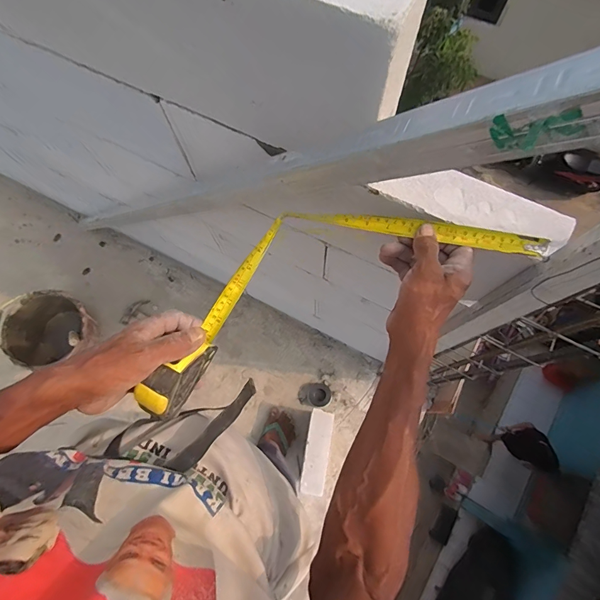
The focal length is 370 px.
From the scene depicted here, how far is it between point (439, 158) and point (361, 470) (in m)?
0.299

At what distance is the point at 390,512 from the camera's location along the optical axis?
0.352 meters

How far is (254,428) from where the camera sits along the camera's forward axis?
4.508ft

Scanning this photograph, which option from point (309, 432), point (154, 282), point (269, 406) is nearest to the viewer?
point (309, 432)

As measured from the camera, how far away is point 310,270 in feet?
4.645

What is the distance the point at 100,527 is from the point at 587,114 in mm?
402

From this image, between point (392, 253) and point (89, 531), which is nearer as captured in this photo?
point (89, 531)

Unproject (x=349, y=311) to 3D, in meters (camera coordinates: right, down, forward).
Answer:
(0.193, 0.043, 1.451)

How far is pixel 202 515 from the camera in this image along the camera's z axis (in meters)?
0.337

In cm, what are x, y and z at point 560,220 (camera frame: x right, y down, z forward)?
(31.9, -9.7, 45.4)

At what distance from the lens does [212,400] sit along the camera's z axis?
4.623 ft

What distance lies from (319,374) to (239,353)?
13.01 inches

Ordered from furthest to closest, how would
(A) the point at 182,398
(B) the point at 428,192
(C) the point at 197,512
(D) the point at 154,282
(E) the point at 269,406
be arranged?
(D) the point at 154,282, (E) the point at 269,406, (B) the point at 428,192, (A) the point at 182,398, (C) the point at 197,512

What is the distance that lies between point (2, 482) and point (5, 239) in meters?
1.806

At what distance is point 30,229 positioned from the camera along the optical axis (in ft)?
5.472

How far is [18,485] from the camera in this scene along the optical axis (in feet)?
0.916

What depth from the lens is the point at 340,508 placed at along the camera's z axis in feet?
1.230

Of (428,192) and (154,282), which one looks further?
(154,282)

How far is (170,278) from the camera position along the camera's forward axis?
157.8 cm

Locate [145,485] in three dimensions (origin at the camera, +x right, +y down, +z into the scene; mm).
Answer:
(-140, 168, 337)

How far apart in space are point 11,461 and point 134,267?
4.620ft

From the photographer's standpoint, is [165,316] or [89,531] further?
[165,316]

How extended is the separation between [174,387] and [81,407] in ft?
0.295
